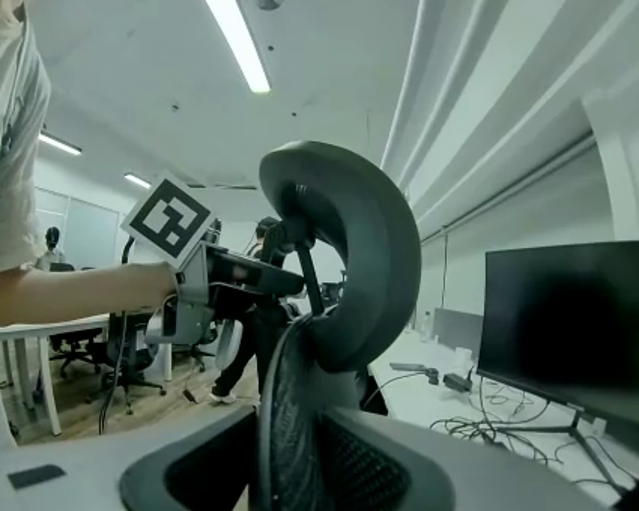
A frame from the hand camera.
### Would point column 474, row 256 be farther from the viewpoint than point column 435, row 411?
Yes

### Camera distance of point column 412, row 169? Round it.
Approx. 169 cm

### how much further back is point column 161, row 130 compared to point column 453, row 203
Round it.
Approx. 129 cm

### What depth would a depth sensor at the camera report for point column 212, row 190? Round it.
Approx. 538 cm

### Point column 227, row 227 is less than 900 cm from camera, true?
Yes

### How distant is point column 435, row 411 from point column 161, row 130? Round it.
Approx. 466 cm

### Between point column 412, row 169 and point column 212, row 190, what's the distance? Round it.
Approx. 512 cm

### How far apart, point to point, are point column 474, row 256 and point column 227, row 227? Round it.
Approx. 493 cm

